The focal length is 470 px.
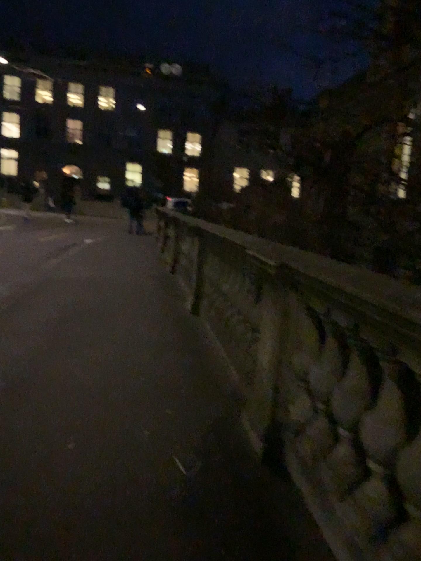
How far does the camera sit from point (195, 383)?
347 cm

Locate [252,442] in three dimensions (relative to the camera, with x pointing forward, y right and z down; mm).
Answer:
(2643, 239, 946)

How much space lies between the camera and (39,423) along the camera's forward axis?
275cm

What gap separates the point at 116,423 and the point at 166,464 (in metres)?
0.54

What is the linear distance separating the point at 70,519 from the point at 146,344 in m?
2.44

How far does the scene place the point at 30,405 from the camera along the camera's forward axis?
2.97 m

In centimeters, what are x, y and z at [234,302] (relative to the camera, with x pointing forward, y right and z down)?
(429, 23, 26)

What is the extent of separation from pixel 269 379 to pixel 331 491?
109 cm

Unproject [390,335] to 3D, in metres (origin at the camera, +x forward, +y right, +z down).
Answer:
(1.58, 0.61, 0.21)

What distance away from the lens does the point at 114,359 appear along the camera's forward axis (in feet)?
12.7

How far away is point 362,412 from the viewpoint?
187cm

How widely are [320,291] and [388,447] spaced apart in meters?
0.76

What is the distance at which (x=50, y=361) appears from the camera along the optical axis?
3779 millimetres

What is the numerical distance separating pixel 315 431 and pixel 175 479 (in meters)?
0.71

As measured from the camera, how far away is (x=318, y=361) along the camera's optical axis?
7.68 ft

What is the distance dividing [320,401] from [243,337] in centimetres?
160

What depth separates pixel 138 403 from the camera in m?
3.08

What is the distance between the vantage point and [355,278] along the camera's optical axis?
191cm
